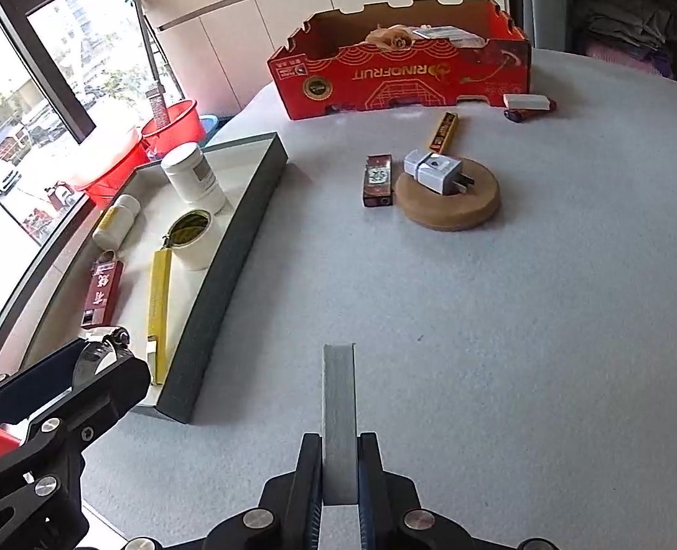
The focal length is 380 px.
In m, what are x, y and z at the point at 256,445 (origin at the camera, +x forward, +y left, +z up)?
(0.212, 0.051, -0.101)

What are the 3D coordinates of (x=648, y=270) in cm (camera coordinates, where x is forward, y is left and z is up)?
(22.1, -23.2, 1.6)

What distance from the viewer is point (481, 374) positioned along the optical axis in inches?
8.18

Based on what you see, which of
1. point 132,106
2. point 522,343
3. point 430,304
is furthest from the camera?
point 132,106

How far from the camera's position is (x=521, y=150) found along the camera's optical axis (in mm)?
330

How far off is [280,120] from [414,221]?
274 millimetres

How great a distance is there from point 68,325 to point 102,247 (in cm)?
9.5

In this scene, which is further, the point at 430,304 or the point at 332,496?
the point at 430,304

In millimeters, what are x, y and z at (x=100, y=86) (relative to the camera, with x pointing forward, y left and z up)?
(1346, 1051, 914)

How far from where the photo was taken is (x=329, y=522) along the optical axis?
174 millimetres

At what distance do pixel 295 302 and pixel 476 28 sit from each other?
0.541m

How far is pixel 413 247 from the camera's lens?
28.0 centimetres

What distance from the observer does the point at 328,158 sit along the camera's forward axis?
1.249ft

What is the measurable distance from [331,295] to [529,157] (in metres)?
0.231

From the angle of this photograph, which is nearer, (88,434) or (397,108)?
(88,434)

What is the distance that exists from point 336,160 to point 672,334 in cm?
33.0

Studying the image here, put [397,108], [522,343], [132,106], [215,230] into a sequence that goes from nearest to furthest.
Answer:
[522,343], [215,230], [397,108], [132,106]

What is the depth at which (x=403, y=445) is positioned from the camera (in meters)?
0.193

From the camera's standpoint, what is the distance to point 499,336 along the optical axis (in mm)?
220

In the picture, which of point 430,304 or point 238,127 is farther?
point 238,127

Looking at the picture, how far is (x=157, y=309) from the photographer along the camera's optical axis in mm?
271

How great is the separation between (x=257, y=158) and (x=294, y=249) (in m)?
0.148

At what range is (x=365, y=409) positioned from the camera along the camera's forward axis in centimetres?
21.1
